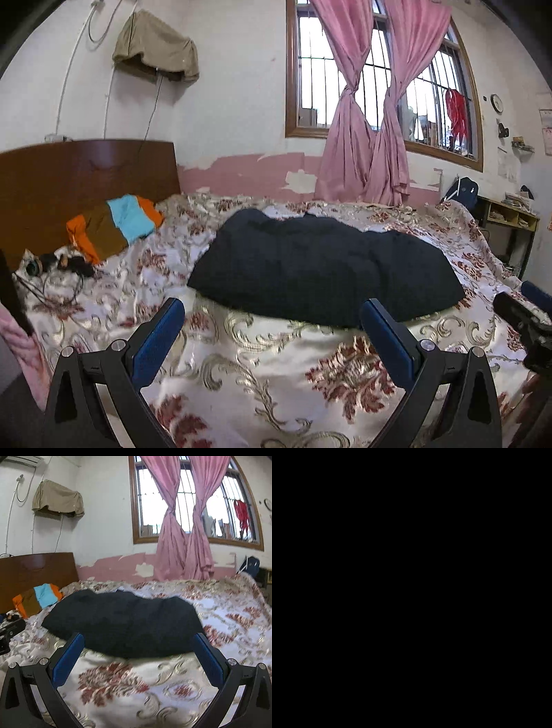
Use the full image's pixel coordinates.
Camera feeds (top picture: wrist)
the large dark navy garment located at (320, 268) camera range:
0.326 meters.
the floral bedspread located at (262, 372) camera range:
0.250 meters.
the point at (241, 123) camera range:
1.394 meters.
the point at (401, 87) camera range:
1.044 meters.
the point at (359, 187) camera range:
1.342 meters.
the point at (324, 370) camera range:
0.248 meters.
